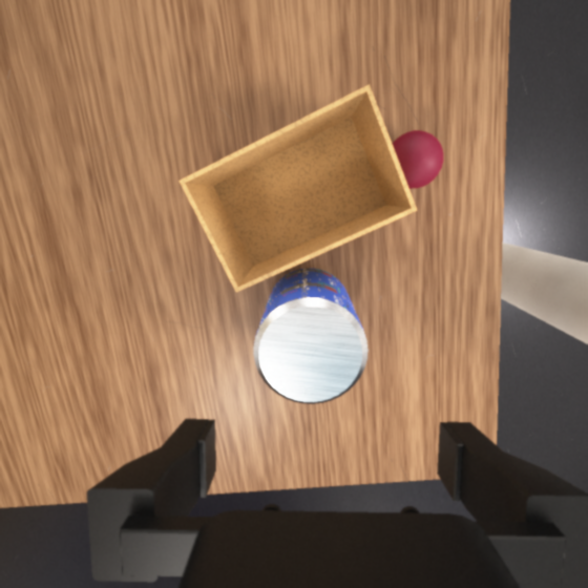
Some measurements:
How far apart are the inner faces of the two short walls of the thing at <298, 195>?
12.6 cm.

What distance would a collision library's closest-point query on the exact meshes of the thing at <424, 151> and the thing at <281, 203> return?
0.5 cm.

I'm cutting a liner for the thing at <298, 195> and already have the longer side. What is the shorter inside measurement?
7.6 cm.

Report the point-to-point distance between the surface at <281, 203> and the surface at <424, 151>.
11.8 cm.

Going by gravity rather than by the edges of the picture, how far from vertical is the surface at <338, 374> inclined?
90 degrees.

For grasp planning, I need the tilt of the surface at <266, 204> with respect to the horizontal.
0 degrees.

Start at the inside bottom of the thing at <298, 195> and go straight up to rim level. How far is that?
8.0 cm.

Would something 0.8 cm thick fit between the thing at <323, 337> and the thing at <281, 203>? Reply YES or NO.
YES.

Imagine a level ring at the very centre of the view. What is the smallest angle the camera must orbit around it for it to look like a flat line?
76 degrees.

